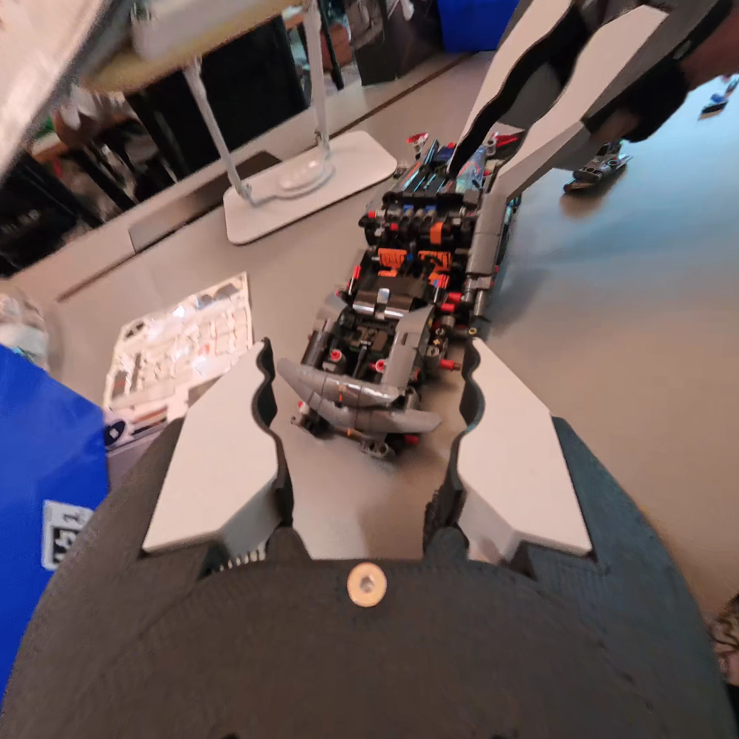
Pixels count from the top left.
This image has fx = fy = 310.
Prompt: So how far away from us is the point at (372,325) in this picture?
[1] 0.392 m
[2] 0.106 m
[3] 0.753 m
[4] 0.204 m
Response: [4] 0.204 m

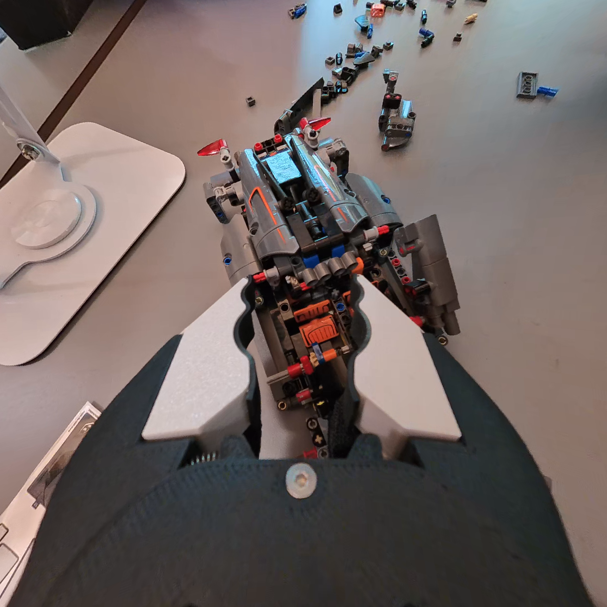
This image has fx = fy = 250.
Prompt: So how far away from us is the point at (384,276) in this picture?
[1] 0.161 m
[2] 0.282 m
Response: [1] 0.161 m

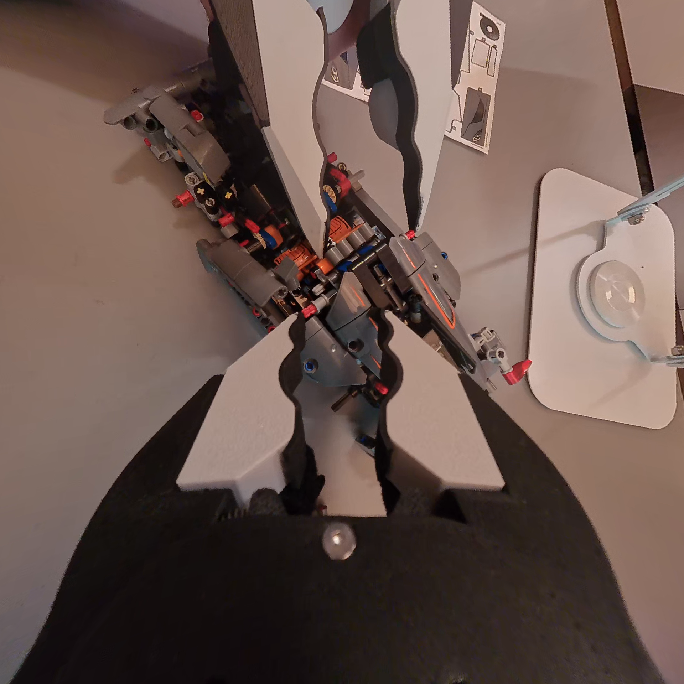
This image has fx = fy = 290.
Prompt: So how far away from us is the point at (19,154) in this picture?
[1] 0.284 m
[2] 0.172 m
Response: [2] 0.172 m

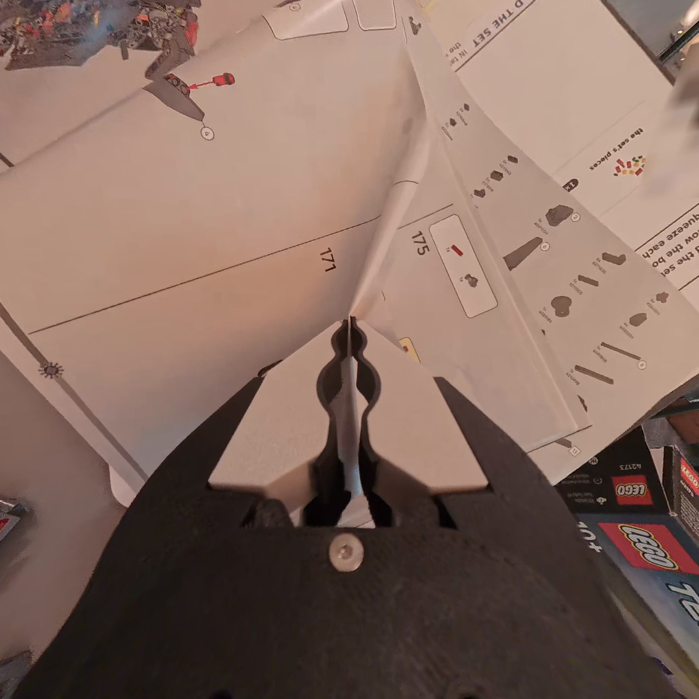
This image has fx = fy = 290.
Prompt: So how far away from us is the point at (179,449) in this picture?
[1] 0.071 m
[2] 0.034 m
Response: [1] 0.071 m

